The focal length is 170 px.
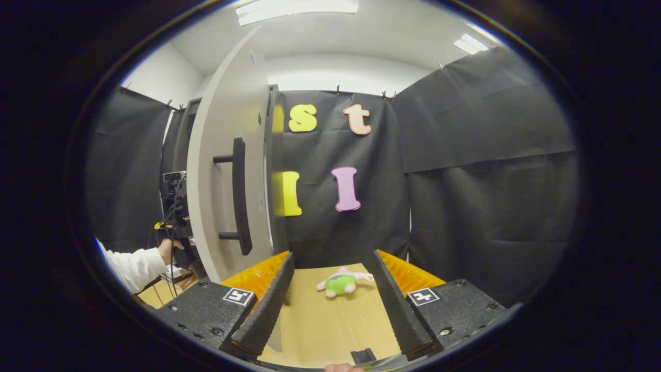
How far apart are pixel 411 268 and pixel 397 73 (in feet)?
5.774

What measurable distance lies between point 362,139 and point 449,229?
2.732 ft

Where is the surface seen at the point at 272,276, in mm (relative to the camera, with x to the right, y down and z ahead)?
(-44, 74, 104)

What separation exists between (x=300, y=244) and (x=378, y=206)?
0.576 metres

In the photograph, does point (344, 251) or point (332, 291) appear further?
point (344, 251)

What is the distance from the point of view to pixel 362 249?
3.432 ft

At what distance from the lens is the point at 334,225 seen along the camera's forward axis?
40.25 inches

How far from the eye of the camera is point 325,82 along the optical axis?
1.062 meters

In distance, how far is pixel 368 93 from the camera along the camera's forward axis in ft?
3.605

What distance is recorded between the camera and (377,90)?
3.626 ft

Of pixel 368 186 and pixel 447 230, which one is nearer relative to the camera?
pixel 447 230

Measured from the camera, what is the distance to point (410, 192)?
1.022 meters

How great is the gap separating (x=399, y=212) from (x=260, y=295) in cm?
110.3

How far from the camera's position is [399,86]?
1110mm

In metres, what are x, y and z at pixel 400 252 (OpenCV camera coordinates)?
(0.508, 0.521, 1.061)

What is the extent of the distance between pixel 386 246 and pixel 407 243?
6.41 inches

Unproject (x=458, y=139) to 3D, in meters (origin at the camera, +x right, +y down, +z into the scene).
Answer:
(0.658, -0.298, 0.641)

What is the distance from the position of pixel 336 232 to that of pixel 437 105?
1.097 metres

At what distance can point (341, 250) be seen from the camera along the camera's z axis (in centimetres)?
103.3

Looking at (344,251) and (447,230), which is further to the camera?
(344,251)

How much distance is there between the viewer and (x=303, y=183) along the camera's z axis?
1.012 meters
